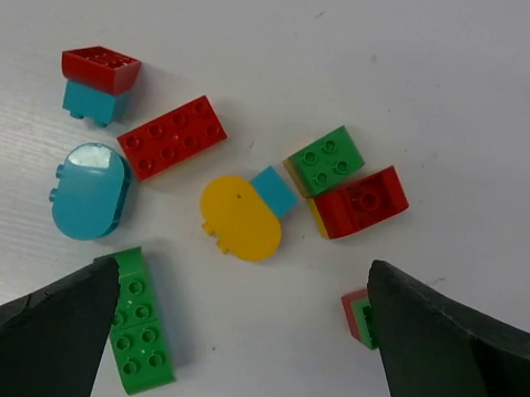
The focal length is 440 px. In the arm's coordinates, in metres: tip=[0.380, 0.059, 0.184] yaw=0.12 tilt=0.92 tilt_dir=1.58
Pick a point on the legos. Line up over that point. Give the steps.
Legos: pixel (240, 219)
Spot straight below the gripper: (220, 249)
Error right in the image ≈ 0.012 m
Error up in the image ≈ 0.020 m
Image right, in the arm's axes = (cos(yaw), sin(yaw)) = (cos(0.12), sin(0.12)) = (0.993, 0.120)
Image up, in the arm's axes = (-sin(yaw), cos(yaw)) = (-0.120, 0.993)
Move = error right * image right + error up * image up = 0.012 * (0.993, 0.120) + 0.020 * (-0.120, 0.993) = (0.010, 0.021) m
Goal = tip + move = (0.380, 0.059) + (0.010, 0.021) = (0.390, 0.080) m
Distance to move = sqrt(0.010^2 + 0.021^2) = 0.023 m
Lined up to begin with (within 0.02 m)? 0.023 >= 0.02, so no
